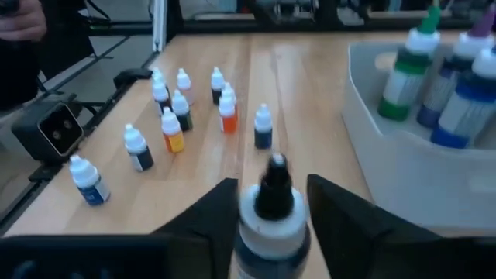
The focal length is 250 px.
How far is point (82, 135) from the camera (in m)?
0.28
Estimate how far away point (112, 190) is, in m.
0.23
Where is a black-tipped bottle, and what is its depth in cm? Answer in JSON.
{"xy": [273, 241], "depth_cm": 9.0}
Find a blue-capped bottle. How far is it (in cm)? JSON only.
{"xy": [469, 111], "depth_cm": 22.2}
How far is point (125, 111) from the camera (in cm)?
33.7
